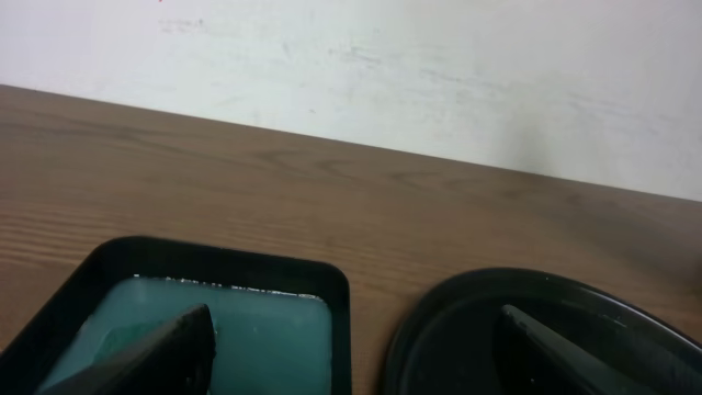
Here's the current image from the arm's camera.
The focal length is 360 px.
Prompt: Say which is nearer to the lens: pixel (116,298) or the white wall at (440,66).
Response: Pixel (116,298).

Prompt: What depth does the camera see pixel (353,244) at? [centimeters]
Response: 39.1cm.

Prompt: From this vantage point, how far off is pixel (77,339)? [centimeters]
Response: 23.4cm.

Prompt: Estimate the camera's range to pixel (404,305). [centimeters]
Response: 33.0cm.

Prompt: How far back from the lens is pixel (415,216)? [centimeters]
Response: 46.4cm.

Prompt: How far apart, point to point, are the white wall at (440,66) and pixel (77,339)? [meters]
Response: 0.553m.

